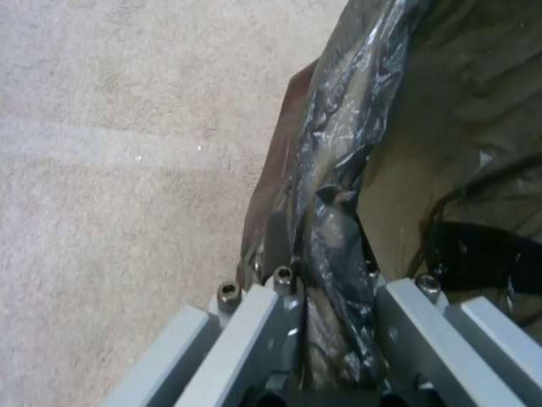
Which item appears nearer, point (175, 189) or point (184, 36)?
point (175, 189)

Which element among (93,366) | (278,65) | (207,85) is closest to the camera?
(93,366)

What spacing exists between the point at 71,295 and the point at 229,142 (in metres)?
0.28

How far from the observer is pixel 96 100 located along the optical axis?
0.42 m

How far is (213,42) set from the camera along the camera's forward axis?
1.812ft

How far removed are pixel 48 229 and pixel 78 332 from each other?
106 mm

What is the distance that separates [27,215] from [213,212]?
22.7 centimetres

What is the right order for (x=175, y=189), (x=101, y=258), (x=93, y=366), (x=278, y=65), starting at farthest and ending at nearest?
(x=278, y=65) → (x=175, y=189) → (x=101, y=258) → (x=93, y=366)

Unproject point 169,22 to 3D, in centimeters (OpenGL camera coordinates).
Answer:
(-19.4, 26.6, -53.2)

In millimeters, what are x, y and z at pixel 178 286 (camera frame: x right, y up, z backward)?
(-121, -79, -366)

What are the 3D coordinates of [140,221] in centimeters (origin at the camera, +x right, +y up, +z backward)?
(-17.8, -1.6, -38.1)

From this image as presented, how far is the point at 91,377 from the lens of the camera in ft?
0.99

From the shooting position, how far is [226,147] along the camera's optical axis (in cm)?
47.1

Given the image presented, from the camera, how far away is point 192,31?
21.38 inches

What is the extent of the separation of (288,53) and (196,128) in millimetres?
271

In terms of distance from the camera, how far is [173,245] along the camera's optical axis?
0.38m

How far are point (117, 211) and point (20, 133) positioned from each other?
14.9 cm

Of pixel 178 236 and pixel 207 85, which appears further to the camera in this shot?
pixel 207 85

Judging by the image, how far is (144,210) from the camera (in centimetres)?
38.8

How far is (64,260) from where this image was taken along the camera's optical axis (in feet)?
1.09

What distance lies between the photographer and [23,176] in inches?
13.78

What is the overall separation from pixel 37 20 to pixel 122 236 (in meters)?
0.32

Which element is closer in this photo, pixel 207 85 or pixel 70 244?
pixel 70 244
